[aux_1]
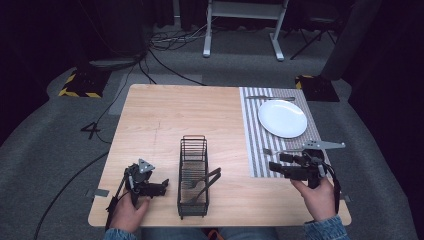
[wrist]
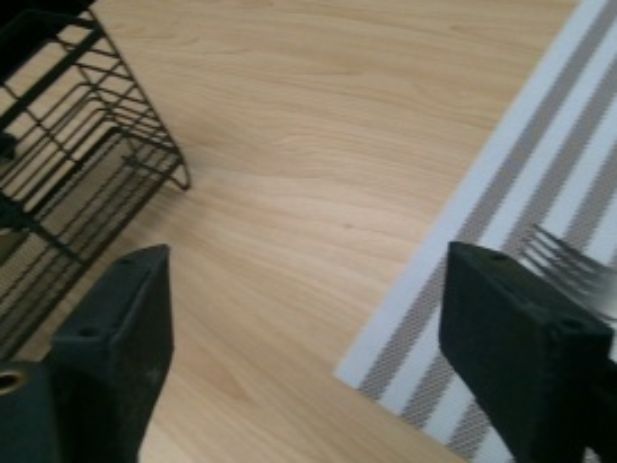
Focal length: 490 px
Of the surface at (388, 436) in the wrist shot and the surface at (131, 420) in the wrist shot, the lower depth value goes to the surface at (131, 420) in the wrist shot.
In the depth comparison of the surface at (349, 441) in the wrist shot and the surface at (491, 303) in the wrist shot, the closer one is the surface at (491, 303) in the wrist shot.
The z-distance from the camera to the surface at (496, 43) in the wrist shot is 34.6 cm.
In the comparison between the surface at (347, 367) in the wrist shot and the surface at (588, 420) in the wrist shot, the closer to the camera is the surface at (588, 420) in the wrist shot.
